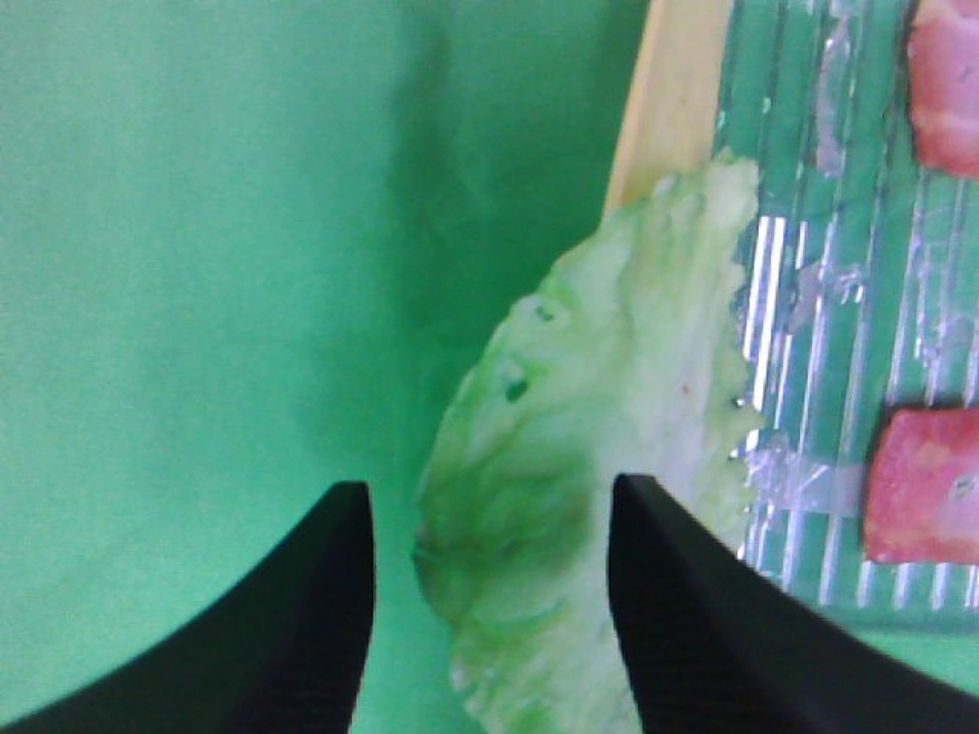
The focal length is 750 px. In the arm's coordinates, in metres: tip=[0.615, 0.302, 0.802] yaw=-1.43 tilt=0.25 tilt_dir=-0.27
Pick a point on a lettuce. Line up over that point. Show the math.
Lettuce: at (612, 398)
Where the gripper would land: (485, 531)
Error right in the picture ≈ 0.021 m
Error up in the picture ≈ 0.020 m
Picture right, in the arm's axes = (cos(yaw), sin(yaw)) = (cos(-1.43), sin(-1.43)) = (0.140, -0.990)
Picture up, in the arm's axes = (-sin(yaw), cos(yaw)) = (0.990, 0.140)
Move = error right × picture right + error up × picture up = 0.021 × (0.140, -0.990) + 0.020 × (0.990, 0.140) = (0.023, -0.018) m
Goal = tip + move = (0.615, 0.302) + (0.023, -0.018) = (0.638, 0.284) m
Length of the move = √(0.023² + (-0.018)²) = 0.029 m
Already lined up (within 0.02 m)? 0.029 ≥ 0.02, so no
